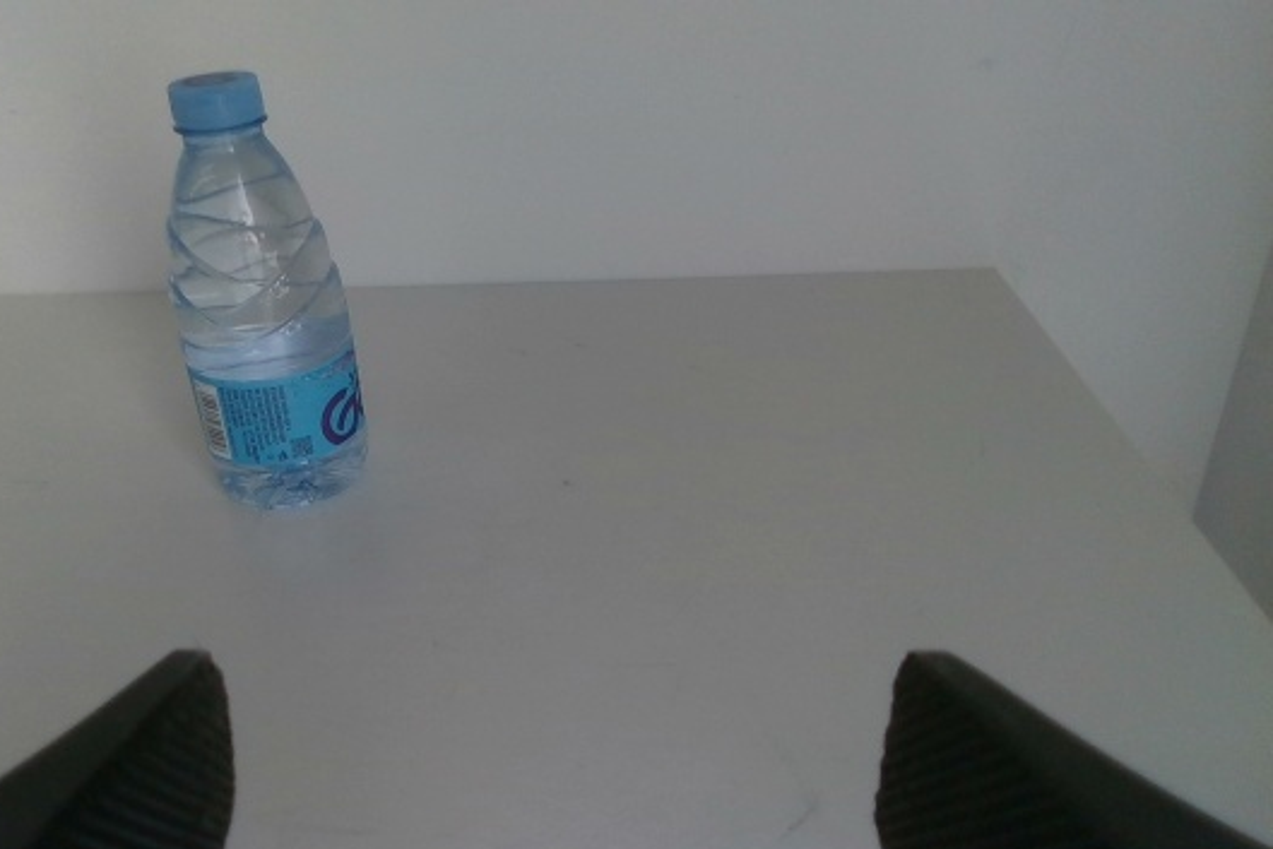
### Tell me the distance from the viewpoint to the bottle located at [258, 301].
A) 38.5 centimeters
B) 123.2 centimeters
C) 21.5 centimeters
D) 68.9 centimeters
A) 38.5 centimeters

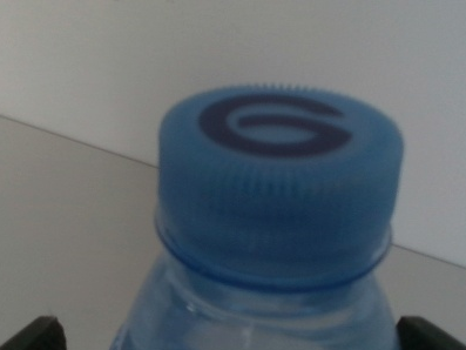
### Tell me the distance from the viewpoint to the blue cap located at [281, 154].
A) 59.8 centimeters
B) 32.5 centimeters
B) 32.5 centimeters

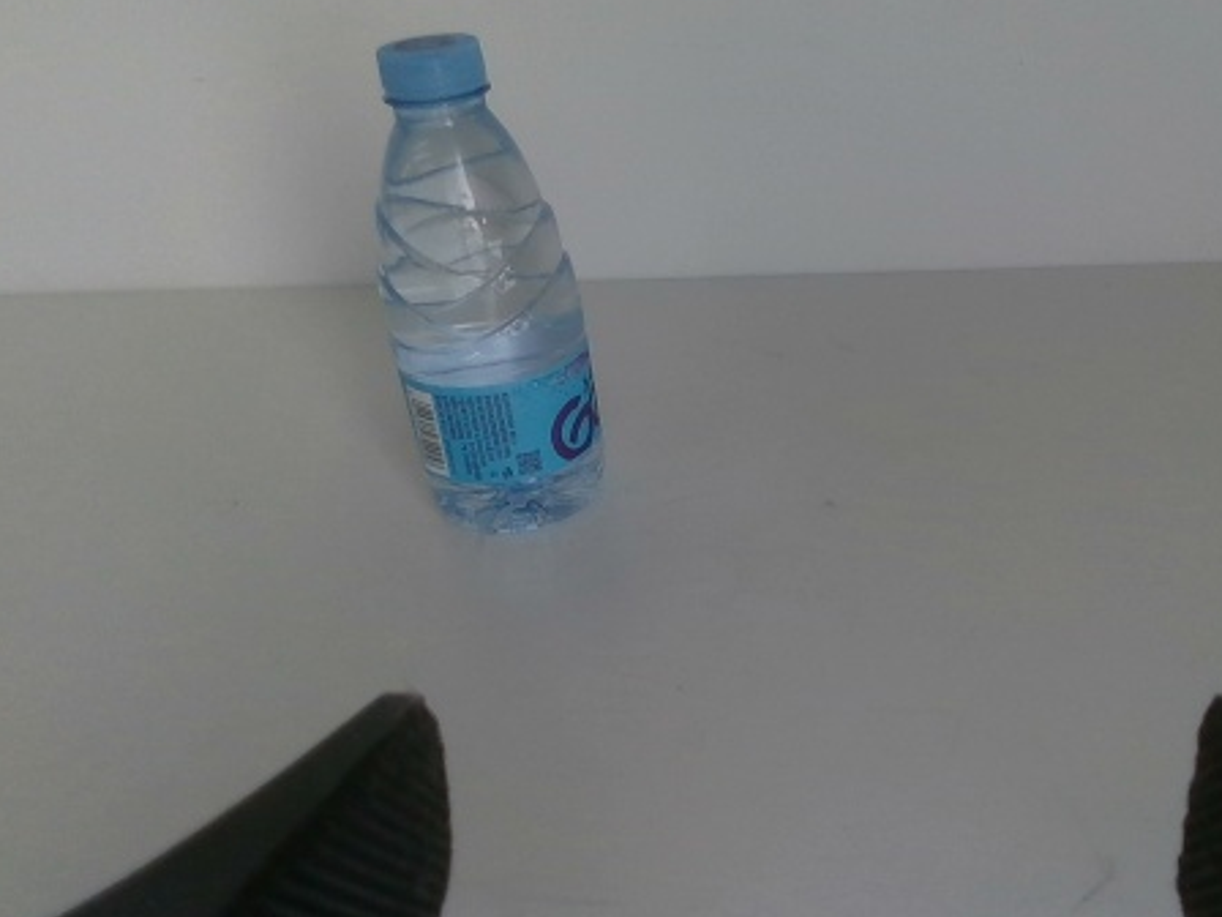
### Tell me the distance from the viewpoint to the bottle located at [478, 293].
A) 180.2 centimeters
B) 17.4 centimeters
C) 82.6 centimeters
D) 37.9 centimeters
D) 37.9 centimeters

